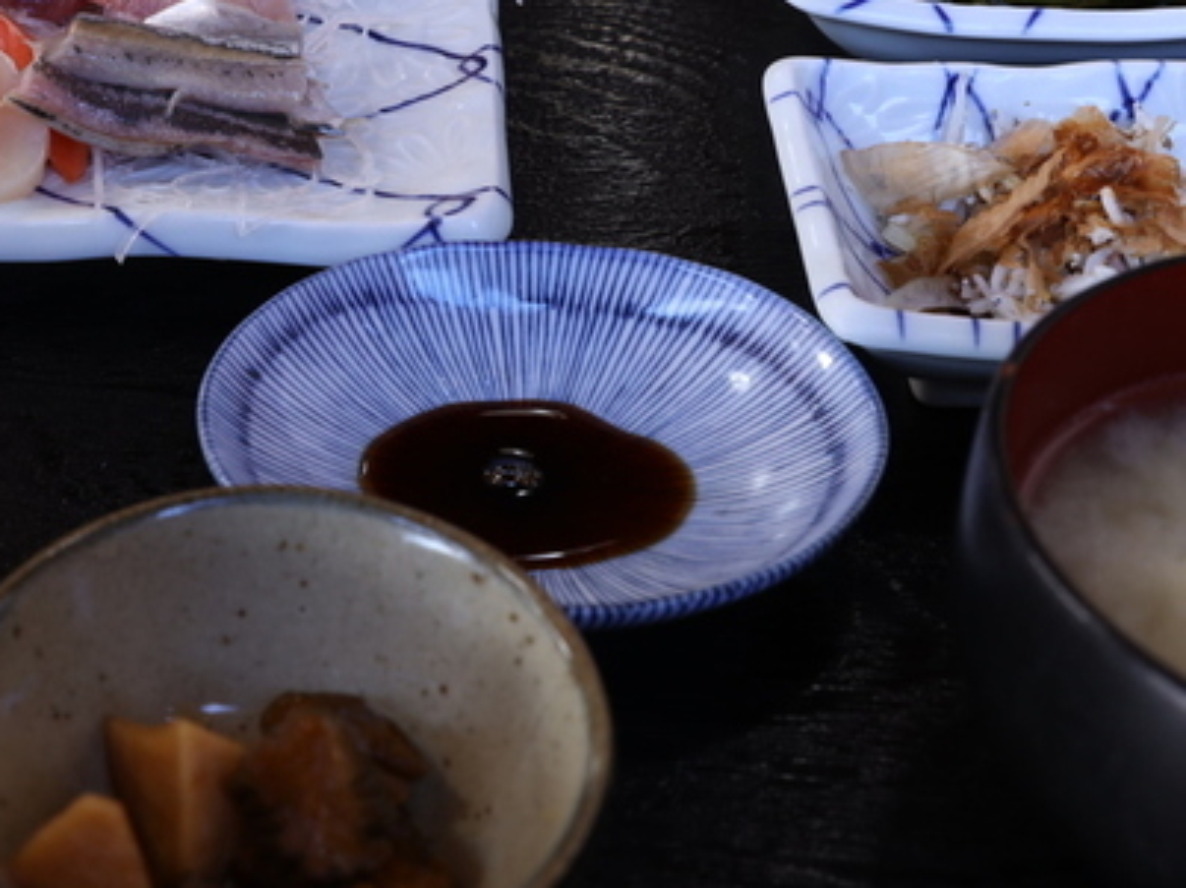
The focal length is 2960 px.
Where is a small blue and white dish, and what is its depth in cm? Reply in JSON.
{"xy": [594, 361], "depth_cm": 53.1}
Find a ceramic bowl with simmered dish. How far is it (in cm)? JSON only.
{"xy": [225, 700], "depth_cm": 45.4}
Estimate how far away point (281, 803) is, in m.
0.426
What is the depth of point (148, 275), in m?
0.562
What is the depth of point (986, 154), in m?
0.556
